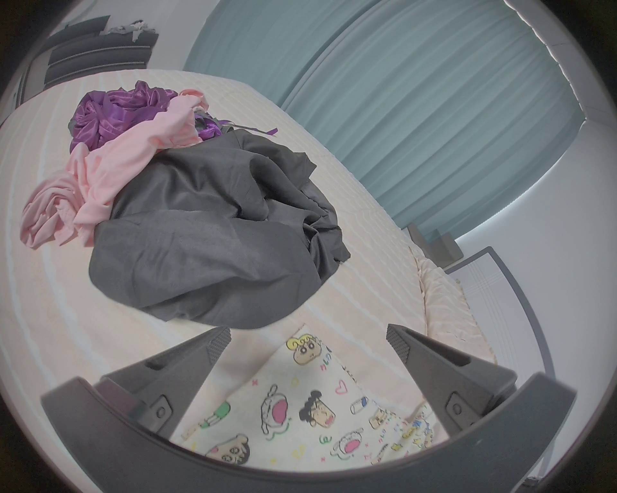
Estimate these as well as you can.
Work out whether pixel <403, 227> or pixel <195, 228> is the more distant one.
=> Pixel <403, 227>.
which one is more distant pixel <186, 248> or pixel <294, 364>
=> Pixel <294, 364>.
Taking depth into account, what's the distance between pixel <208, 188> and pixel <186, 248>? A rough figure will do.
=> 9 cm.
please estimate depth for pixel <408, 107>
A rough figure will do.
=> 79 cm.
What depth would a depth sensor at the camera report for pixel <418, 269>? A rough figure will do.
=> 72 cm.
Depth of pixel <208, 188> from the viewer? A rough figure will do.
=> 17 cm.
